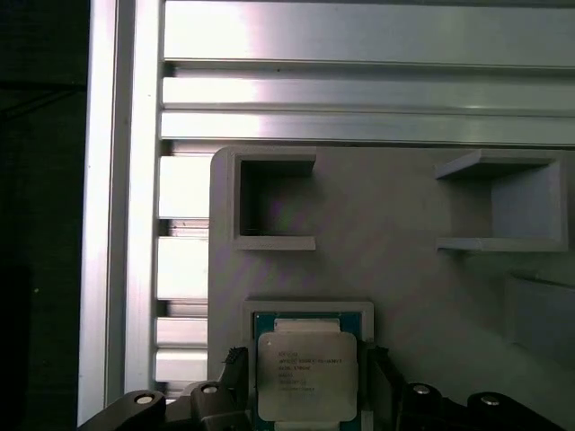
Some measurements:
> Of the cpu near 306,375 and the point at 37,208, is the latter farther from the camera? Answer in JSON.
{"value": true}
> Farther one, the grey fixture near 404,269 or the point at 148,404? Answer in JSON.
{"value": "grey fixture near 404,269"}
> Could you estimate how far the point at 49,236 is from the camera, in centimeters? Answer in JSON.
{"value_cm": 101.5}
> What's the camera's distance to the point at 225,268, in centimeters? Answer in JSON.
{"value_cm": 16.9}
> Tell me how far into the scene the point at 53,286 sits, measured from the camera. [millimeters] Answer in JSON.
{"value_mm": 1009}
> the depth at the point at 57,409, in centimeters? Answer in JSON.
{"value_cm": 99.7}
